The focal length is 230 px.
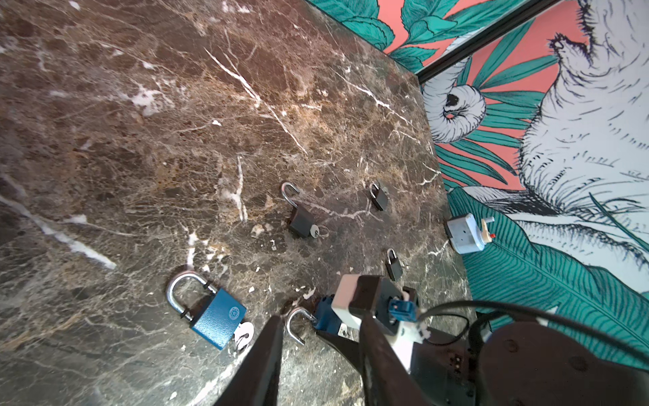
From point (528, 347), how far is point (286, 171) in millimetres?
266

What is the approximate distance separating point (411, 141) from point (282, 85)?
389 mm

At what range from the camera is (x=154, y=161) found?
8.26 inches

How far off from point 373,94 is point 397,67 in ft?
0.627

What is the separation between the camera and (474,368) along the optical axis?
187 mm

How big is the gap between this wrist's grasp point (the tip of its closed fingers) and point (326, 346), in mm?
234

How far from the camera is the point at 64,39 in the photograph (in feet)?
0.611

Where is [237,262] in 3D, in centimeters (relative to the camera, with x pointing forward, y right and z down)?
(23.9, -8.5, 6.5)

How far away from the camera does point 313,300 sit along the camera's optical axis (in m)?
0.292

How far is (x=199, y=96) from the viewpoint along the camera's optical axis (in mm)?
250

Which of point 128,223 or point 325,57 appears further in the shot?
point 325,57

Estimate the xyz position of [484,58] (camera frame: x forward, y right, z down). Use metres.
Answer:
(0.654, 0.480, -0.368)

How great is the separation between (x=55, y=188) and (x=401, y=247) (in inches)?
18.52

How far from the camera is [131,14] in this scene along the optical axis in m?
0.223

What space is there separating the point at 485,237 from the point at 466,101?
387mm

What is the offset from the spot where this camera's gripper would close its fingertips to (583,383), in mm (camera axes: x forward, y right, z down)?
(25, 140, 41)

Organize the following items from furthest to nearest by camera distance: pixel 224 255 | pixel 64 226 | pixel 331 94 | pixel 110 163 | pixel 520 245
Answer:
pixel 520 245 → pixel 331 94 → pixel 224 255 → pixel 110 163 → pixel 64 226

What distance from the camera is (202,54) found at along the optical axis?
26.3cm

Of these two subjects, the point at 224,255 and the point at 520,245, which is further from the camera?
the point at 520,245

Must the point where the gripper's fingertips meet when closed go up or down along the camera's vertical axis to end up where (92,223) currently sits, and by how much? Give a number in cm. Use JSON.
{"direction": "up", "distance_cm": 3.1}

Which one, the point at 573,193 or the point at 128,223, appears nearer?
the point at 128,223

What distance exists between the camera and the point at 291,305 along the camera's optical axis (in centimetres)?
27.0

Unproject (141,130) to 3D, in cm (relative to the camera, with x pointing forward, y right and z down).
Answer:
(20.9, -16.1, -5.6)

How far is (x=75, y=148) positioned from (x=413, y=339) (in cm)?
30.1

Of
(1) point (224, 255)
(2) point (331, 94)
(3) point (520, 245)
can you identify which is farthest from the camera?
(3) point (520, 245)

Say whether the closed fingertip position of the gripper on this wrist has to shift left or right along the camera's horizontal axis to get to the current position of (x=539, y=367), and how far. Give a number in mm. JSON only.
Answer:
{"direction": "right", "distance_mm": 126}

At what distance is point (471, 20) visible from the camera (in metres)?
0.596
